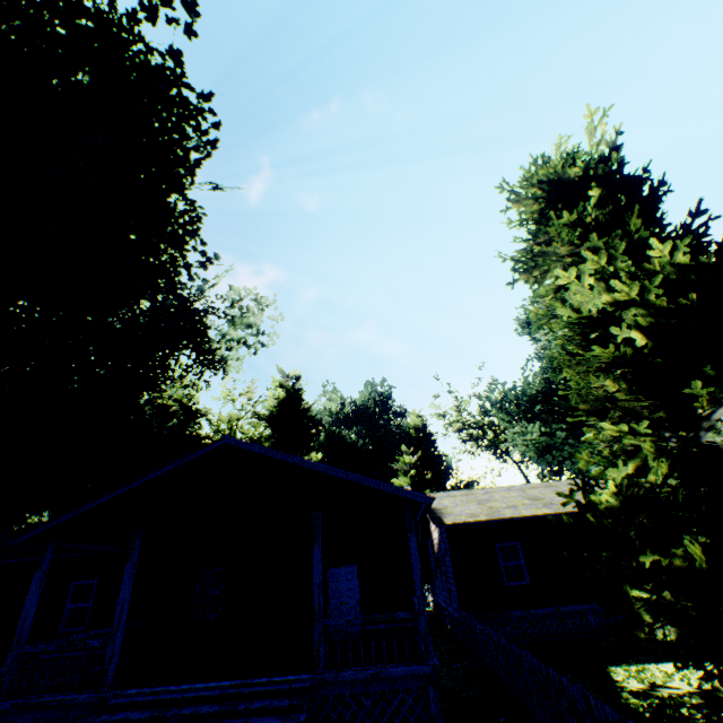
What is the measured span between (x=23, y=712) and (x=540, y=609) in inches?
648

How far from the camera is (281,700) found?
7.63 meters

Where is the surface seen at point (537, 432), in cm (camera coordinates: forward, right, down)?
(3731, 1813, 729)

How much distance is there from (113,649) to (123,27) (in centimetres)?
1956

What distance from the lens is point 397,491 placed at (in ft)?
30.8

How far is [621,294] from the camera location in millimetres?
6742

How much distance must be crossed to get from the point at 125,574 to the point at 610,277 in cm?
1348

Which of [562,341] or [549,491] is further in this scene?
[549,491]

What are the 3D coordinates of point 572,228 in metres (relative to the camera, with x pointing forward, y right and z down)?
(8.70, 5.07, -3.19)

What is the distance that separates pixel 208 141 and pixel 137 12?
14.6ft

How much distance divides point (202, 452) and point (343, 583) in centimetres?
735

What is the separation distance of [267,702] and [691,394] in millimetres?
10374

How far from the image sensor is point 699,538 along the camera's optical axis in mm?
5480

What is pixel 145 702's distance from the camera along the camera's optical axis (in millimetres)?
8203

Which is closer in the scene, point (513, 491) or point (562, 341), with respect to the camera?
point (562, 341)

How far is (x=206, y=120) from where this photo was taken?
16109mm

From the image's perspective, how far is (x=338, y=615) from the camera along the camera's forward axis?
12.8m

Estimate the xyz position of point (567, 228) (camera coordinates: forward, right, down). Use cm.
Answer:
(873, 498, -320)

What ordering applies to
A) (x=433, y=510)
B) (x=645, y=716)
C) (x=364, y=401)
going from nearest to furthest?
(x=645, y=716) → (x=433, y=510) → (x=364, y=401)

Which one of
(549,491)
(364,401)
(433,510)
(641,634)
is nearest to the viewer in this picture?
(641,634)

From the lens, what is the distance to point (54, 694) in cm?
841

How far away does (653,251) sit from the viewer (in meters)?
6.80

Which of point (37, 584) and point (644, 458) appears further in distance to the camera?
point (37, 584)
